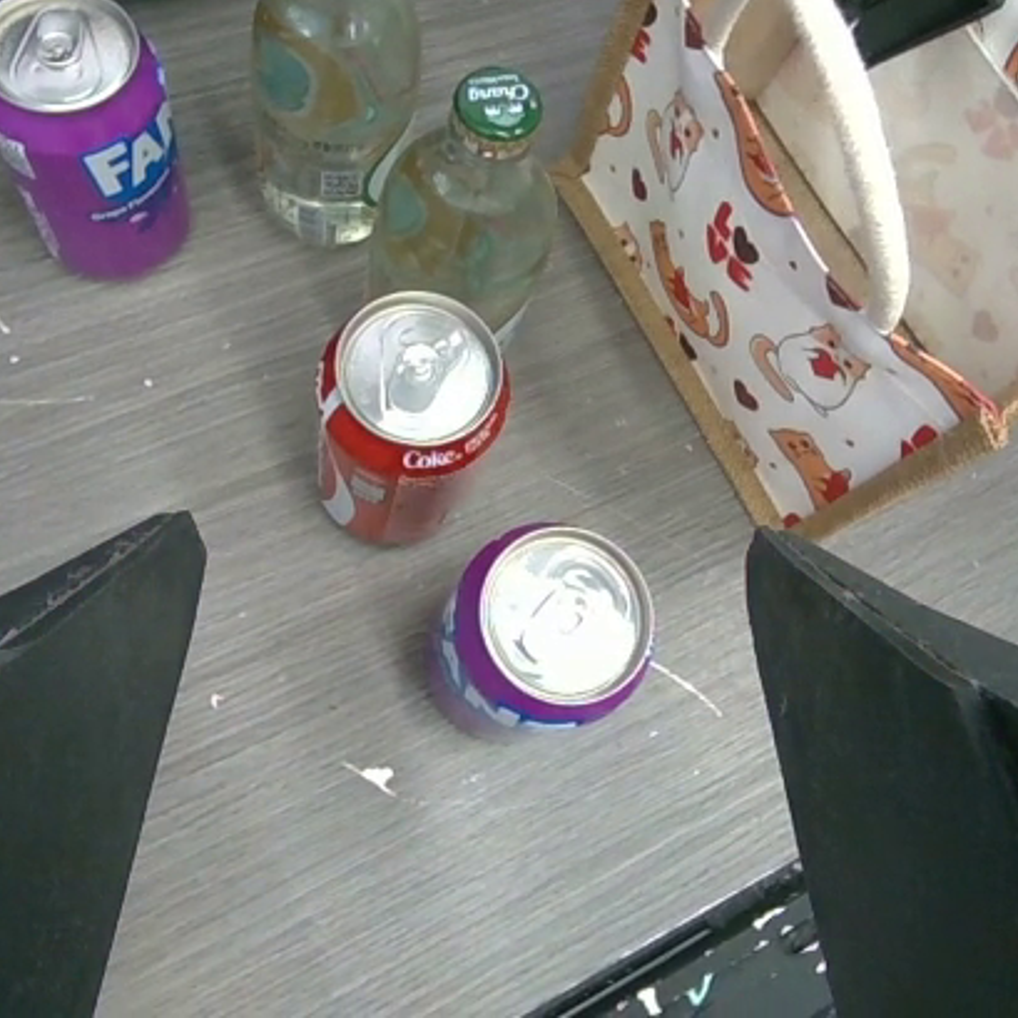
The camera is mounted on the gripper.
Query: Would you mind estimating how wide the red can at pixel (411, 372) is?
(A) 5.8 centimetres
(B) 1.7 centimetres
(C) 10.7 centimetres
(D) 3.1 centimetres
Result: (A)
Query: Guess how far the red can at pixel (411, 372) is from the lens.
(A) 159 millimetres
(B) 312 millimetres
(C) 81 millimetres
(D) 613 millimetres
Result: (B)
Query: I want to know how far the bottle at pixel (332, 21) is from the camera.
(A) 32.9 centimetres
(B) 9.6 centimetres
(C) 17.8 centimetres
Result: (A)
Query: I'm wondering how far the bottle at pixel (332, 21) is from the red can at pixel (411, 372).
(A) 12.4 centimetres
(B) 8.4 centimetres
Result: (A)
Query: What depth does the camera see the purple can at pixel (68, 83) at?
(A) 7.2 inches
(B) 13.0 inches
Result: (B)
